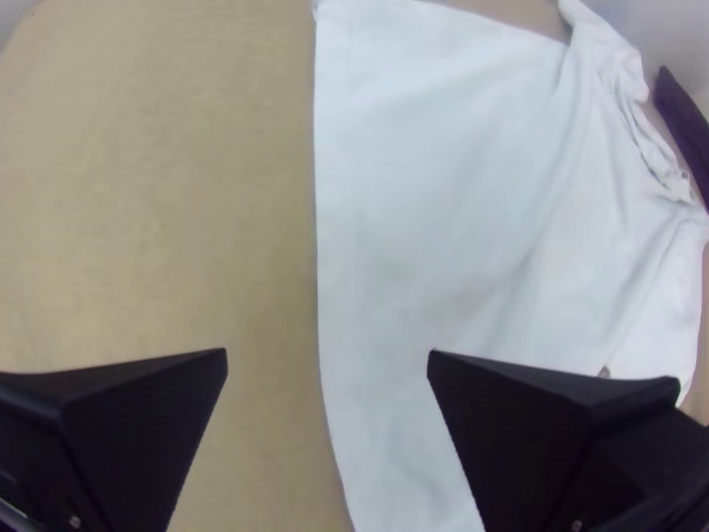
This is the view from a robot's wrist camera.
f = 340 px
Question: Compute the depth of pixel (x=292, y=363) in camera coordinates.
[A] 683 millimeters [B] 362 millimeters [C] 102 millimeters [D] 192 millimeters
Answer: D

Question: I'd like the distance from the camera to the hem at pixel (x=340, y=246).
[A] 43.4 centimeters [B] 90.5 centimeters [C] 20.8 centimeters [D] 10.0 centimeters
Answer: C

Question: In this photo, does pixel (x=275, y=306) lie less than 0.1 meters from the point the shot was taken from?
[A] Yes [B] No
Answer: B

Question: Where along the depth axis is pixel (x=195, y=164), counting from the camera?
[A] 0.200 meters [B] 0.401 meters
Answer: A

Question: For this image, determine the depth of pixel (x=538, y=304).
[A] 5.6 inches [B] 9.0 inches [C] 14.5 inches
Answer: B

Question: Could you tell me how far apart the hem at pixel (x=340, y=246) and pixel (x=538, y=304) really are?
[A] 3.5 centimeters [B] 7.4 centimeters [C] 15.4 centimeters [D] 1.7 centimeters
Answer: C

